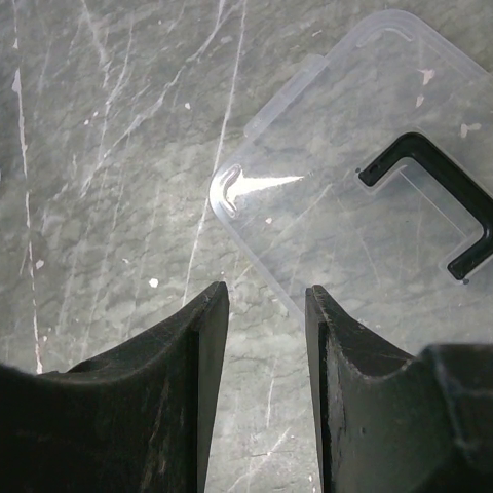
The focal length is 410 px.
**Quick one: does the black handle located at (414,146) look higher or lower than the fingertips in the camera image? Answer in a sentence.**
In the camera image, the black handle located at (414,146) appears higher than the fingertips.

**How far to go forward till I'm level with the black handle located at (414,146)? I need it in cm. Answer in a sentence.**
The approach depth from the fingertips to the black handle located at (414,146) is about 9.9 centimeters.

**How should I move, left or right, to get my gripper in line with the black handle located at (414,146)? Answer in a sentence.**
Relative to the end effector, the black handle located at (414,146) falls on the right.

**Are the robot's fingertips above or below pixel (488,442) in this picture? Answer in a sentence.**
The robot's fingertips appear above pixel (488,442) in the picture.

